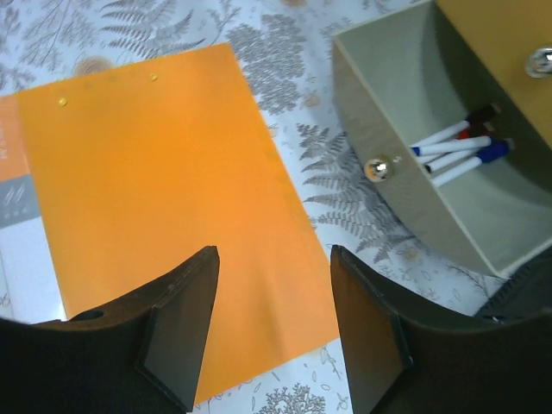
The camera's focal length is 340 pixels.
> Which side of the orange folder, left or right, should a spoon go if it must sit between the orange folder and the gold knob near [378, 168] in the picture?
right
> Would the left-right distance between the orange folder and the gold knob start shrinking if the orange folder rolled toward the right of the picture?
yes
